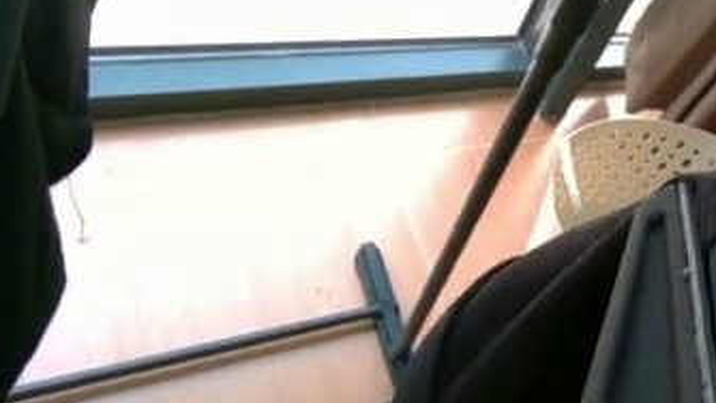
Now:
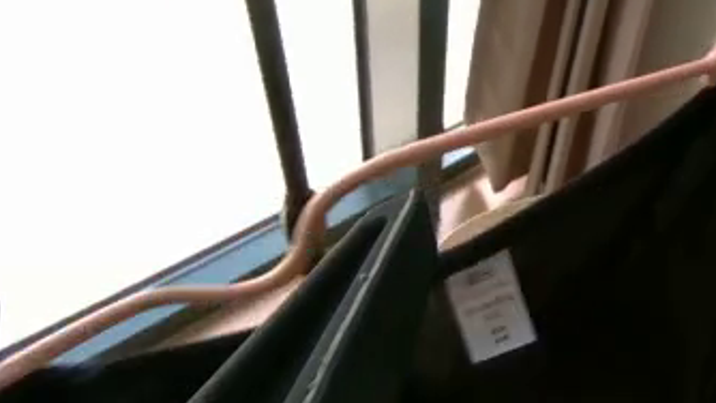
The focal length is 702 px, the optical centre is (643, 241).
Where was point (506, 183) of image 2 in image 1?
[641, 108]
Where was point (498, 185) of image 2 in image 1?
[632, 107]
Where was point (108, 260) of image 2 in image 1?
[257, 10]
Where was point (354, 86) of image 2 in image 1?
out of view
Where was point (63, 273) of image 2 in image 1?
[214, 3]
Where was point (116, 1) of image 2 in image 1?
out of view
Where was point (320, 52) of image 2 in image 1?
out of view
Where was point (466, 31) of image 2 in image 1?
out of view
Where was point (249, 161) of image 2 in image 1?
out of view
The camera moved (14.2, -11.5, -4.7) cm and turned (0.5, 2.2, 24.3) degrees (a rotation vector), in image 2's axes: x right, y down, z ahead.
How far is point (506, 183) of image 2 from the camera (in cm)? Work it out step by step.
In image 1: (641, 108)
Lens distortion: small
With the camera's turn undone = (641, 108) rotated by (-0.5, -2.2, -24.3) degrees = (562, 132)
Disparity in x = 562 - 506 = 56 px
Pixels from centre = 562 - 643 = -81 px
Depth = (focal length · move right - pixels from centre · move ahead) / disparity = (702 · 14.2 - (-81) · (-4.7)) / 56 = (9968.4 - 380.7) / 56 = 9587.7 / 56 = 171.2 cm
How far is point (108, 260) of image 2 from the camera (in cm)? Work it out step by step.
In image 1: (257, 10)
Lens distortion: too large to triangulate
Depth ≈ 137.0 cm
